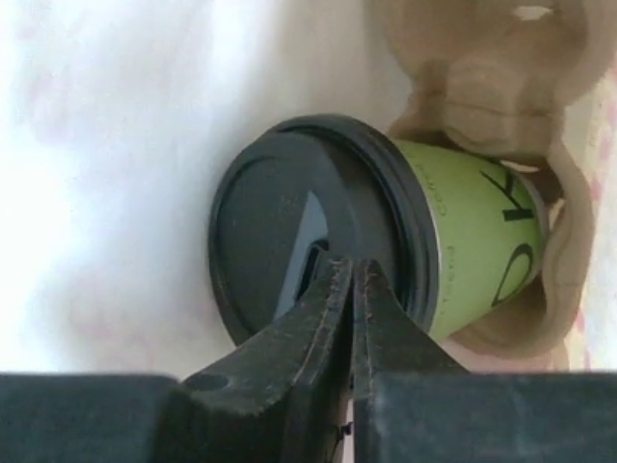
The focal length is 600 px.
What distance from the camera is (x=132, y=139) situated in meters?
0.256

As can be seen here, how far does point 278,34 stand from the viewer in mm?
263

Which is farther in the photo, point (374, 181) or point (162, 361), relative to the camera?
point (162, 361)

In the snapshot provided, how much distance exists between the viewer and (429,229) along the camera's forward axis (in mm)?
208

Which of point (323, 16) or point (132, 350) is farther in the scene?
point (132, 350)

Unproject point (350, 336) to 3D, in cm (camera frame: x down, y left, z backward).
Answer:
(1.9, -0.8, -11.0)

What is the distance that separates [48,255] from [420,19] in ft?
0.623

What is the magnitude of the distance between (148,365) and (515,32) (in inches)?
9.06

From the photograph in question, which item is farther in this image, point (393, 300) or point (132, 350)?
point (132, 350)

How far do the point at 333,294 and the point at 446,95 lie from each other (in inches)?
7.26

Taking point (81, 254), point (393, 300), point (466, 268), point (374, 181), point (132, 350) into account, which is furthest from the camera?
point (132, 350)

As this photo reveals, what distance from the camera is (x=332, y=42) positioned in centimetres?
27.5

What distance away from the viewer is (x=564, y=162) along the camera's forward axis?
263mm

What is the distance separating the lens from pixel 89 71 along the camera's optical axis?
0.784 ft

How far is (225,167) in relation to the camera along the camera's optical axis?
0.908 ft

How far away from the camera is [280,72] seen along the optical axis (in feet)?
0.886

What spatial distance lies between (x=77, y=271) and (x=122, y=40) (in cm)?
9.9

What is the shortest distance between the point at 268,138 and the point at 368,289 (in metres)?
0.119

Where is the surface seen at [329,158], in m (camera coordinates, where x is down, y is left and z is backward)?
(-0.025, -0.007, -0.202)

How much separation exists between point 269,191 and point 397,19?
4.20 inches

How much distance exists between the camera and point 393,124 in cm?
29.8

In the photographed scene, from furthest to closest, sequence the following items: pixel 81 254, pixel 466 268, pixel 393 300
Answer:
1. pixel 81 254
2. pixel 466 268
3. pixel 393 300

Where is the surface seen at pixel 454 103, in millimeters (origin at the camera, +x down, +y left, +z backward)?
(-60, -69, -274)
